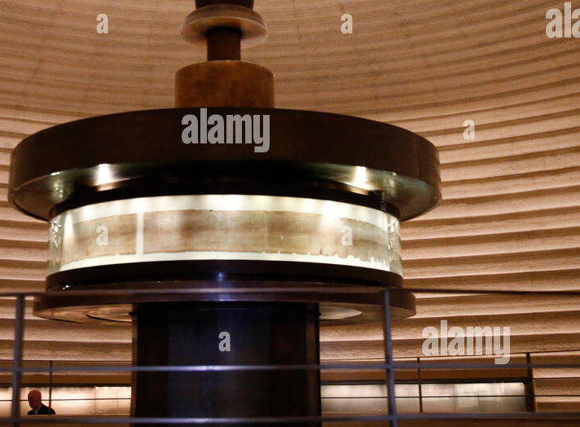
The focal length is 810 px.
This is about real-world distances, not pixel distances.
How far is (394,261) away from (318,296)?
3.88 feet

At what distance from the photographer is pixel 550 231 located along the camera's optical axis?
8927mm

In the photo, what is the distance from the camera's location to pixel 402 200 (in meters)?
4.96

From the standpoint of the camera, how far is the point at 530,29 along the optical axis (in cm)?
967

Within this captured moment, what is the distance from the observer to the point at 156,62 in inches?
402

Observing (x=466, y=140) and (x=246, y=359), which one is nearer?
(x=246, y=359)

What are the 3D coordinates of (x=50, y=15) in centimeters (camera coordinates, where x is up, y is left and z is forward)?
(248, 301, 988)

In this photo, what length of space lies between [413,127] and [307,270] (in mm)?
5992

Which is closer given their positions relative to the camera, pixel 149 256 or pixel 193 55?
pixel 149 256

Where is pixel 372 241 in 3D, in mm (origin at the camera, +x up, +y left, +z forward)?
(-153, -453, 4562)

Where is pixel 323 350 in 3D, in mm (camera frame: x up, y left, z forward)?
(-1603, -385, 9696)

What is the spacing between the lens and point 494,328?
8.91 m

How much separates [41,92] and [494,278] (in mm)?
5762

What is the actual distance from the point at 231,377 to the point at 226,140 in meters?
1.22

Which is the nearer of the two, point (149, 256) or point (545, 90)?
point (149, 256)

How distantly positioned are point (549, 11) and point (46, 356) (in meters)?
6.95

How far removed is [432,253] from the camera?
934cm

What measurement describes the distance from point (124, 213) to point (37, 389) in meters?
4.74

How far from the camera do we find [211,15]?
496cm

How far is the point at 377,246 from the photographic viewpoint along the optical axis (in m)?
4.60

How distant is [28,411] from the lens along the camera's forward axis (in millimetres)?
8281
